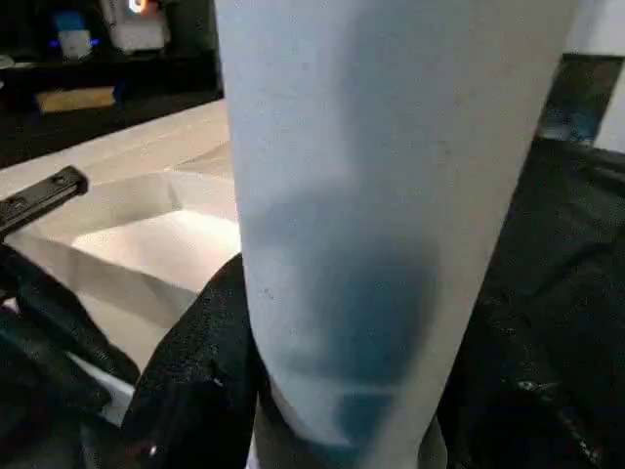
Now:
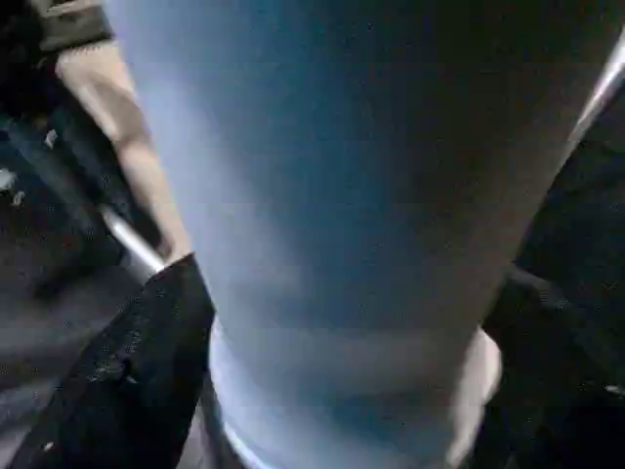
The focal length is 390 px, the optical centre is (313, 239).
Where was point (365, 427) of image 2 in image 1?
out of view
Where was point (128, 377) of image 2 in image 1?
on the gripper
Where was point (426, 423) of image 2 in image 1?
out of view
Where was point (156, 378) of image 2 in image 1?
on the gripper
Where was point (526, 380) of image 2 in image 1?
on the gripper
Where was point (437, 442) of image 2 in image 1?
out of view
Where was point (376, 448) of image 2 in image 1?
out of view
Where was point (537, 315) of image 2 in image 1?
on the gripper
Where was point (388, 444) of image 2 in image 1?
out of view
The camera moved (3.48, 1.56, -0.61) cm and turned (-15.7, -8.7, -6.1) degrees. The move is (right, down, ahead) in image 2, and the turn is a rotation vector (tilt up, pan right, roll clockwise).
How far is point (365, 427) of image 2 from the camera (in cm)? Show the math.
Same point in image 1: out of view, so can't triangulate
Depth by eye: about 7.1 cm
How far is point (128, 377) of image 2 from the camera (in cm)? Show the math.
Same point in image 1: it moves with the camera, so can't triangulate
Depth by eye: about 6.3 cm
